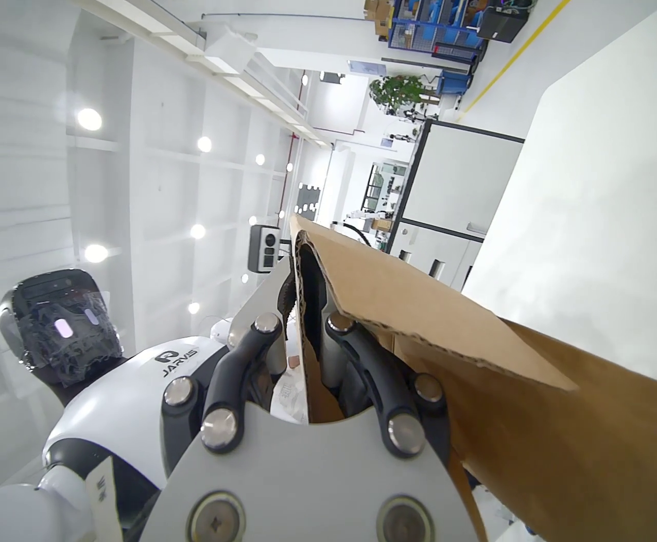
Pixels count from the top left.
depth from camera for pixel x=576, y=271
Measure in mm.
about 328 millimeters
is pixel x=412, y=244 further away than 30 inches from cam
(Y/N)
Y
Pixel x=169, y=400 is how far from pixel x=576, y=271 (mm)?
about 467 millimeters
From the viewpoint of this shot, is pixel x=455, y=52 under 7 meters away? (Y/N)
Y
